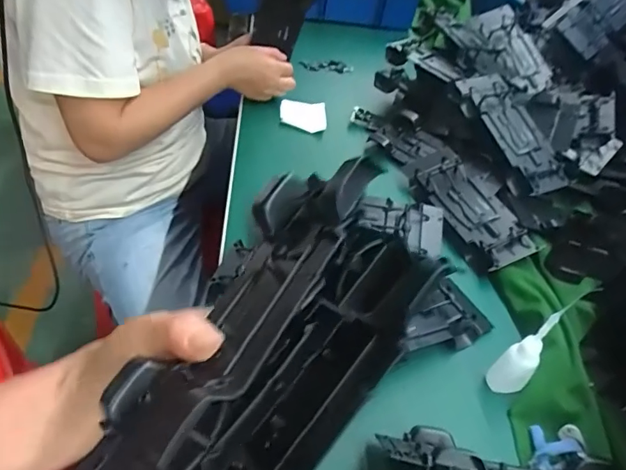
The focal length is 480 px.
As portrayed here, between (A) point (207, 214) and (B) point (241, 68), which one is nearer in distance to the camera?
(B) point (241, 68)

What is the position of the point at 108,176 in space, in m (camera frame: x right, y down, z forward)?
(-0.304, -0.087, 0.711)

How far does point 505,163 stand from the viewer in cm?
62.9

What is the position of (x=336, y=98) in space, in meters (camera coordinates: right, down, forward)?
(0.043, -0.254, 0.890)

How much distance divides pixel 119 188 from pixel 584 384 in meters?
0.645

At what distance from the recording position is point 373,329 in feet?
0.738

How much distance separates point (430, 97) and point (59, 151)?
556mm

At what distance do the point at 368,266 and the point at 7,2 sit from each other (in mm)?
577

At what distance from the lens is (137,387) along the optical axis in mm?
225

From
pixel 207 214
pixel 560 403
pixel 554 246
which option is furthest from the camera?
pixel 207 214

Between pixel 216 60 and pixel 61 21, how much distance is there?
0.646ft

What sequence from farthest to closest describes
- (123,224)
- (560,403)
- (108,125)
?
1. (123,224)
2. (108,125)
3. (560,403)

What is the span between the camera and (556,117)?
64.0 cm

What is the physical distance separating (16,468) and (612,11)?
0.934m

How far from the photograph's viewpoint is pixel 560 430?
0.398 meters

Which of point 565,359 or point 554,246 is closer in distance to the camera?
point 565,359

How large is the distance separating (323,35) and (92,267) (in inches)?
25.65

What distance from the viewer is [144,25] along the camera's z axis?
639 millimetres

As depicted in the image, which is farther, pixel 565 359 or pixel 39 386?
pixel 565 359

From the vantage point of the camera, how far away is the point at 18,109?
0.663m

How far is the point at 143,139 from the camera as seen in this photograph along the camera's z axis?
644 millimetres

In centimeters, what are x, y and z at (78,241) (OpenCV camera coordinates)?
(-37.0, 1.0, 75.5)

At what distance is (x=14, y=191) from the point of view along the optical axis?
4.643 ft
